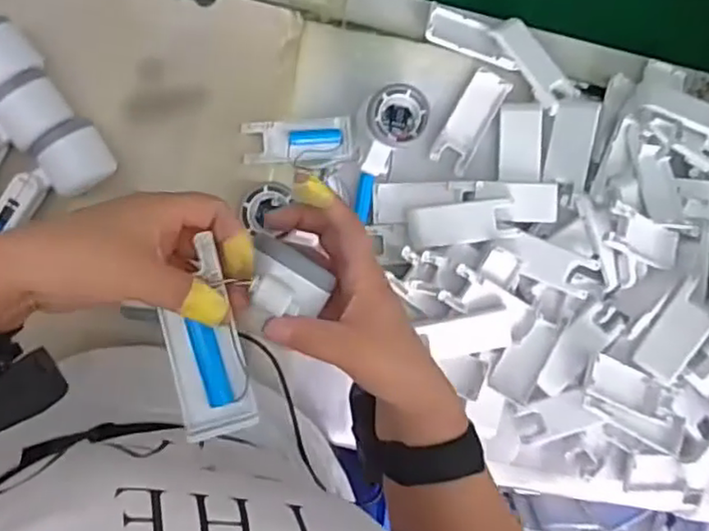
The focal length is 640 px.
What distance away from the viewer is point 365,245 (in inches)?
15.45

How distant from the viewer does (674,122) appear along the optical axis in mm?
647

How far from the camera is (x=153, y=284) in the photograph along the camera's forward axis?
32.1 cm

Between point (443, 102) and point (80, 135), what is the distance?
0.347 meters

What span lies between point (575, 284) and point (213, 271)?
1.408ft

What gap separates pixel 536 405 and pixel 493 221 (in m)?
0.185

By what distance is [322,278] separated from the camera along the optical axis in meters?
0.398

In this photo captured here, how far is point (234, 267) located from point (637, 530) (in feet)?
2.106

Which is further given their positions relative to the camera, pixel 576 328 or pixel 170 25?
pixel 576 328

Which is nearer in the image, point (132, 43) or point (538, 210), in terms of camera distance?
point (132, 43)

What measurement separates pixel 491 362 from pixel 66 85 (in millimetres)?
480

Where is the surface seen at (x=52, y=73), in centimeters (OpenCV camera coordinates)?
(-27.9, -17.8, 54.4)

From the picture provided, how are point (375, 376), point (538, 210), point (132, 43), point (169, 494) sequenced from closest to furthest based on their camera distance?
point (169, 494), point (375, 376), point (132, 43), point (538, 210)

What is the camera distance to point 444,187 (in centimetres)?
63.7

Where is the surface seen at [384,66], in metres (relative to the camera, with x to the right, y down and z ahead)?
(0.027, -0.197, 0.621)

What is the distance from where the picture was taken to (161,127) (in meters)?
0.572

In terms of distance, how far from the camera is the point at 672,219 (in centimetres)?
64.1

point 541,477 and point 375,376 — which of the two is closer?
point 375,376

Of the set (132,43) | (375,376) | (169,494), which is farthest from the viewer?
(132,43)

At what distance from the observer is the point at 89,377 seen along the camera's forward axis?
0.475 metres

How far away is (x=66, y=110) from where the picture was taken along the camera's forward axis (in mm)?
530

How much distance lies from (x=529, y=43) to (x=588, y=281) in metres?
0.239

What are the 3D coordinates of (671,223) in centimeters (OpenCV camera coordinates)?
(28.2, -4.3, 63.7)
